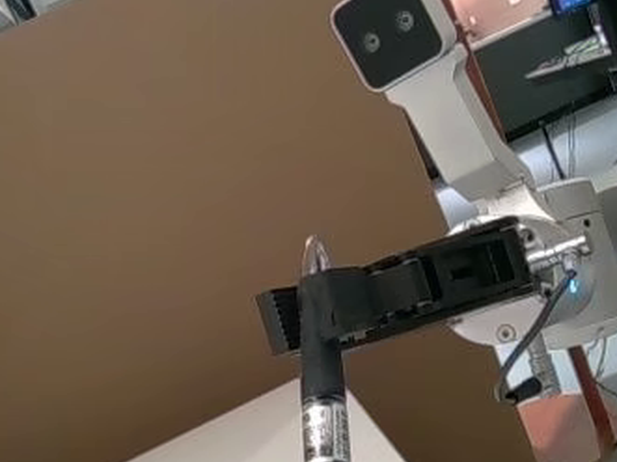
What is the Euclidean distance between point <71, 114> and point <478, 13> (cm)? Reply in plain English. 398.1cm
What is the Euclidean distance between point <472, 392> and point <159, 414> (cm)? Reply in plain English. 42.8cm
What is the Euclidean distance between point <237, 163> and point <584, 148> (cm)? Reply in plain English. 334.0cm
Is point <71, 114> more distant from the camera than 50cm? Write 1 for yes and 0 for no. 1
I want to know how far point <237, 163> is from the camera. Report lengths in cm. Reply in plain English. It's roughly 92.6cm from the lens.
